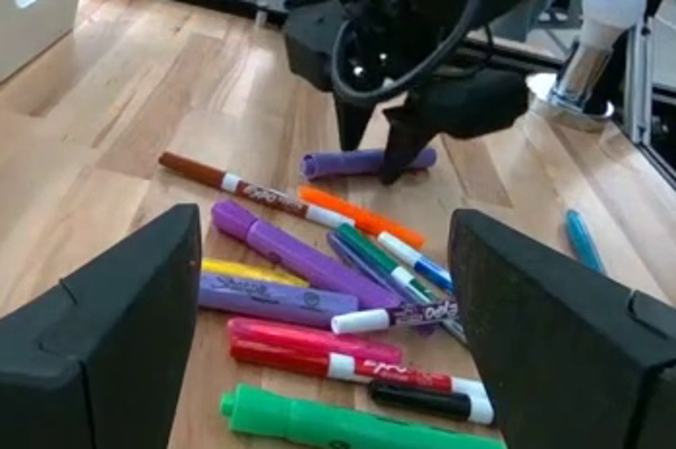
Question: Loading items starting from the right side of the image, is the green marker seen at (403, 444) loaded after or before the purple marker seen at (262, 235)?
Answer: before

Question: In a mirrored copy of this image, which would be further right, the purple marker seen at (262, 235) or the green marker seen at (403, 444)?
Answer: the purple marker

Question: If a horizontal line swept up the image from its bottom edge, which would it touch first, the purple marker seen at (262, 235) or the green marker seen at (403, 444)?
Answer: the green marker

